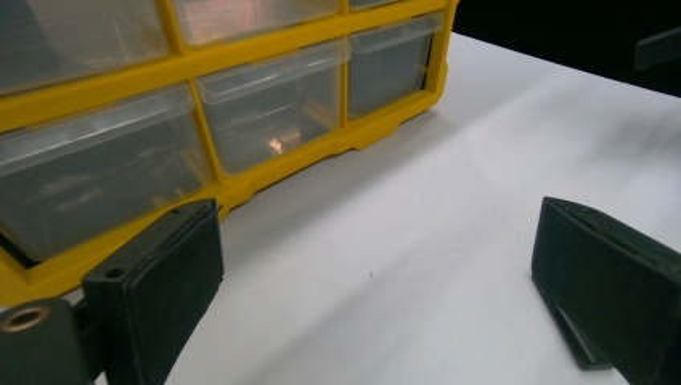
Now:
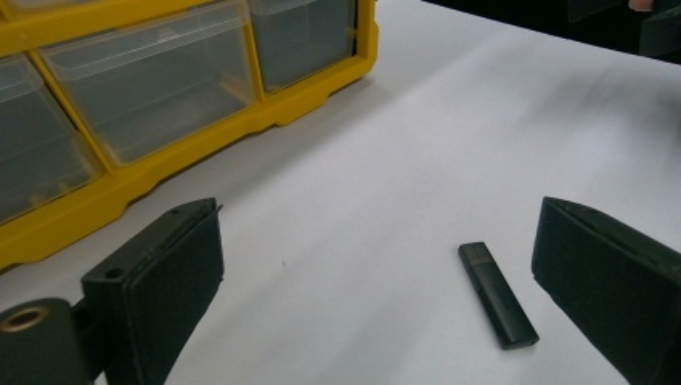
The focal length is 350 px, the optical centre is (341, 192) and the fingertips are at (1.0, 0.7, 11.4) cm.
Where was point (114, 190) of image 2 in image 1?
[222, 197]
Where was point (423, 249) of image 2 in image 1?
[497, 270]
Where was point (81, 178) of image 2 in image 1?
[194, 186]
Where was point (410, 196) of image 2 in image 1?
[481, 221]
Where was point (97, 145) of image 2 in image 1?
[216, 158]
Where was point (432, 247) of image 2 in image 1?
[506, 269]
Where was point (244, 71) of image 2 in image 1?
[333, 101]
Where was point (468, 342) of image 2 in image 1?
[547, 359]
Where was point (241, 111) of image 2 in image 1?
[326, 135]
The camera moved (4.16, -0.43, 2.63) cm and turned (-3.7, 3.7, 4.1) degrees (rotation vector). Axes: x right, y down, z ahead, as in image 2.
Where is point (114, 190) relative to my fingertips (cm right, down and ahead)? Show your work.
Match in image 1: (222, 197)
Lens distortion: small
Without the rotation = (222, 197) rotated by (3.7, -3.7, -4.1) degrees = (196, 184)
Disparity in x = 196 − 114 = 82 px
Pixels from centre = 196 − 341 = -145 px
Depth = (focal length × move right − pixels from centre × move ahead) ÷ disparity = (350 × 4.16 − (-145) × 2.63) ÷ 82 = (1456 − (-381.35)) ÷ 82 = 1837.35 ÷ 82 = 22.4 cm
Right of the camera ≈ -14.7 cm
Down from the camera ≈ -0.2 cm
From the fingertips = (right, down, depth) − fingertips = (-14.7, -0.2, 22.4) − (1.0, 0.7, 11.4) = (-15.7, -0.9, 11.0) cm
Between the fingers? no
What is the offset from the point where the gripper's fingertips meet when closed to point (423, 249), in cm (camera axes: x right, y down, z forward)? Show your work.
Match in image 1: (497, 270)
Lens distortion: small
Without the rotation = (497, 270) rotated by (3.7, -3.7, -4.1) degrees = (473, 235)
Disparity in x = 473 − 423 = 50 px
Pixels from centre = 473 − 341 = 132 px
Depth = (focal length × move right − pixels from centre × move ahead) ÷ disparity = (350 × 4.16 − 132 × 2.63) ÷ 50 = (1456 − 347.16) ÷ 50 = 1108.84 ÷ 50 = 22.2 cm
Right of the camera = (x − centre x) × depth ÷ focal length = (423 − 341) × 22.2 ÷ 350 = 5.2 cm
Down from the camera = (y − centre y) × depth ÷ focal length = (249 − 192) × 22.2 ÷ 350 = 3.6 cm
From the fingertips = (right, down, depth) − fingertips = (5.2, 3.6, 22.2) − (1.0, 0.7, 11.4) = (4.2, 2.9, 10.8) cm
Between the fingers? no
